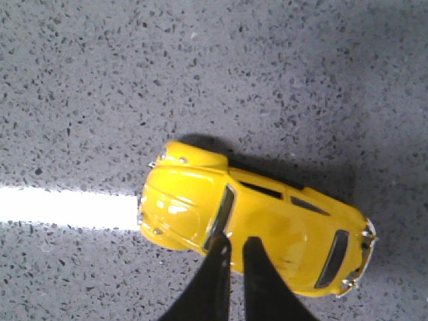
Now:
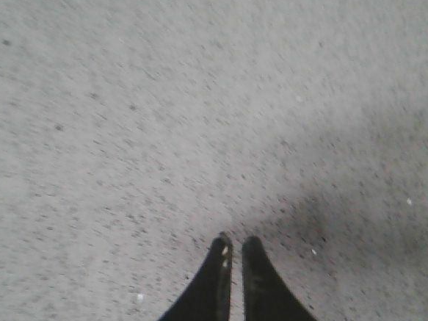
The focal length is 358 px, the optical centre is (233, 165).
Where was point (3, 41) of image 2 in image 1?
out of view
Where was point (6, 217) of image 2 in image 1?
[97, 49]
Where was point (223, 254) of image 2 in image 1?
on the gripper
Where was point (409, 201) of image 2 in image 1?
out of view
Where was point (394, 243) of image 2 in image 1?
out of view
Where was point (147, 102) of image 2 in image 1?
out of view
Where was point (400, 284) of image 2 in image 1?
out of view
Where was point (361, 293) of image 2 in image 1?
out of view
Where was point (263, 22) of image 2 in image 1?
out of view
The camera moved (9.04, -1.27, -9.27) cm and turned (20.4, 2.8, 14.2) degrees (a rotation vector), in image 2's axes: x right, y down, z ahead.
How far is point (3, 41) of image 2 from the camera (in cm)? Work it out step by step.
Match in image 1: out of view, so can't triangulate
Depth ~ 31.2 cm
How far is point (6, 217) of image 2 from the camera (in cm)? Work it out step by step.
Match in image 1: (97, 49)
Lens distortion: small
With the camera's turn undone = (97, 49) rotated by (-20.4, -2.8, -14.2) degrees = (73, 216)
Shift in x = 73 - 6 = 67 px
Pixels from centre = 73 - 233 = -160 px
Depth = (focal length * move right - pixels from centre * move ahead) / shift = (358 * 9.04 - (-160) * (-9.27)) / 67 = (3236.32 - 1483.2) / 67 = 1753.12 / 67 = 26.2 cm
